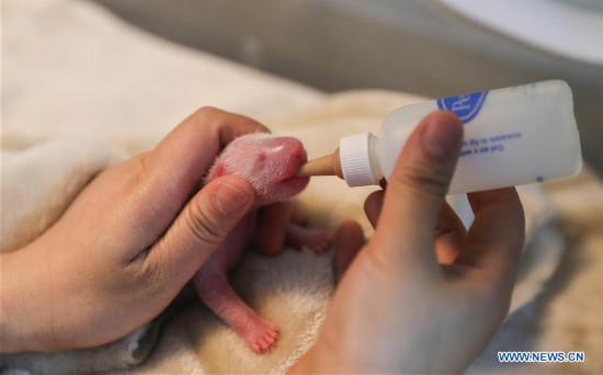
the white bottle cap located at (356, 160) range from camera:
37 cm.
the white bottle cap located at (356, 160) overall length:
2 cm.
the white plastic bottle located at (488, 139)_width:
4 cm.
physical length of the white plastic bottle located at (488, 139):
11 cm.
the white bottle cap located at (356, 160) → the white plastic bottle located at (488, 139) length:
6 cm.
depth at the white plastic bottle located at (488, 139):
35 cm.
